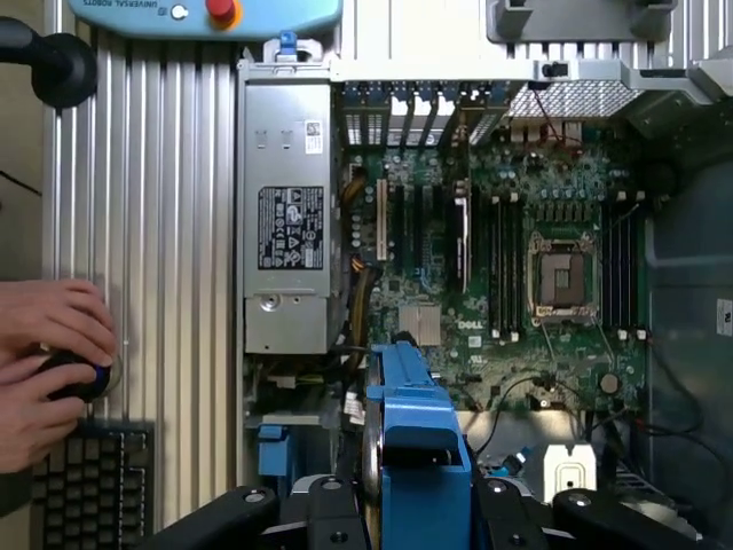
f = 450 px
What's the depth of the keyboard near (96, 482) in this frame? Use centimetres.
48.2 cm
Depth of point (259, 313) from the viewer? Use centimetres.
34.8 cm
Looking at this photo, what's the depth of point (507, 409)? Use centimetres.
48.9 cm
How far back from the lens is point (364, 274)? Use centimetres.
41.5 cm
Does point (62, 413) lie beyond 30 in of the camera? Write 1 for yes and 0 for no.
0
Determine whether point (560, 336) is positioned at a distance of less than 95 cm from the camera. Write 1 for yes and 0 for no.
1
